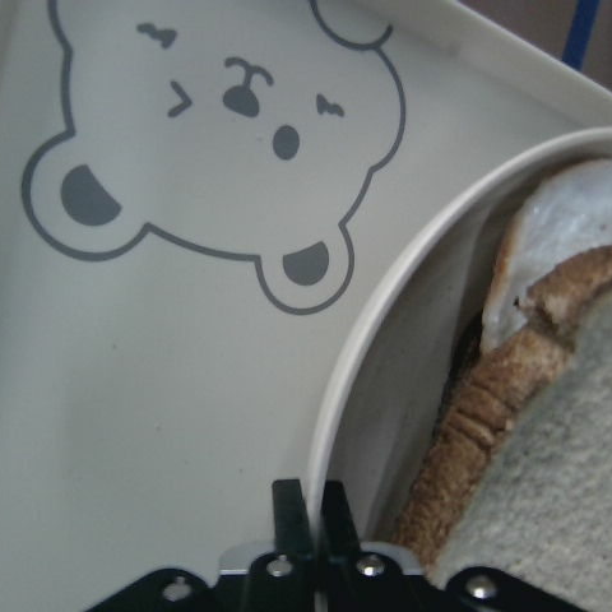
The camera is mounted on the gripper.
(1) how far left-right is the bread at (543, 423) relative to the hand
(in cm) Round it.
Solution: right: 6
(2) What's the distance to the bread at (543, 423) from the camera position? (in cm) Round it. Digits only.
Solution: 14
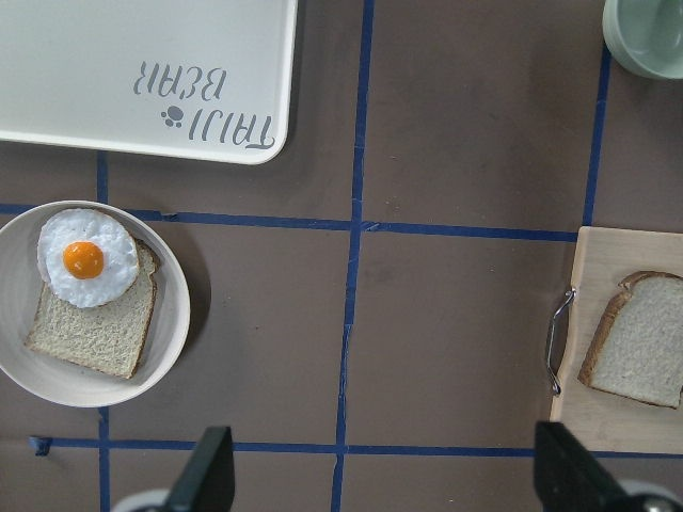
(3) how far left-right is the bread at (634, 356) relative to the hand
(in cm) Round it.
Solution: right: 28
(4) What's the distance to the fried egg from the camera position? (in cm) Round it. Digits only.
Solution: 44
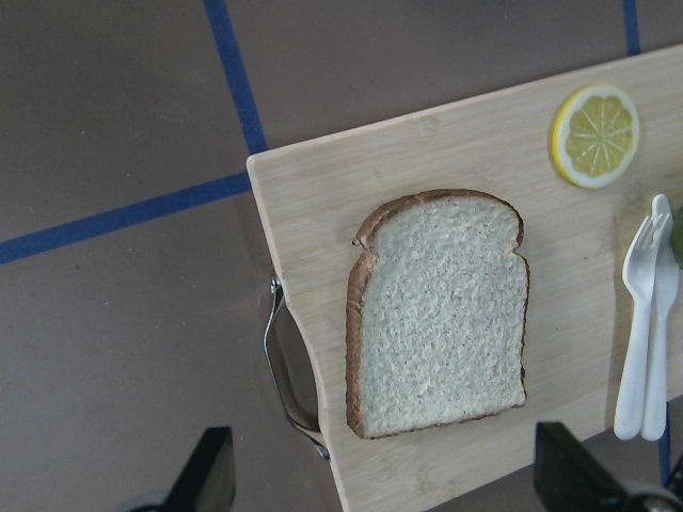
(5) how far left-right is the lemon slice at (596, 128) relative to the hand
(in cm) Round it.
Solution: right: 13
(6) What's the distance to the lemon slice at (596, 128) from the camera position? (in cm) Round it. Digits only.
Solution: 29
